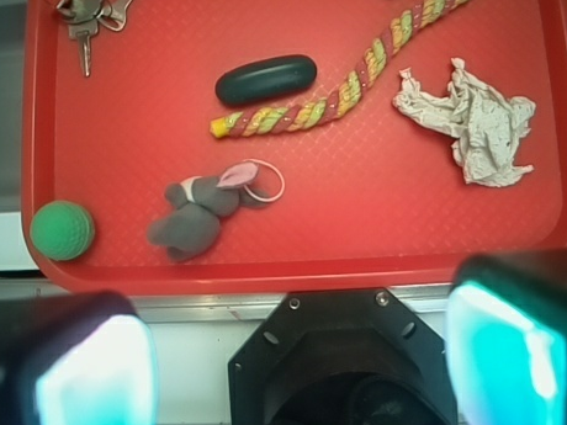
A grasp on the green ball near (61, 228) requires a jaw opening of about 4.0 cm.
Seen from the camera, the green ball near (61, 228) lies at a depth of 25.9 cm.
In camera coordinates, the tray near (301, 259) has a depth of 28.9 cm.
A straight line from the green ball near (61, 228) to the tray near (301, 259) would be 16.2 cm long.
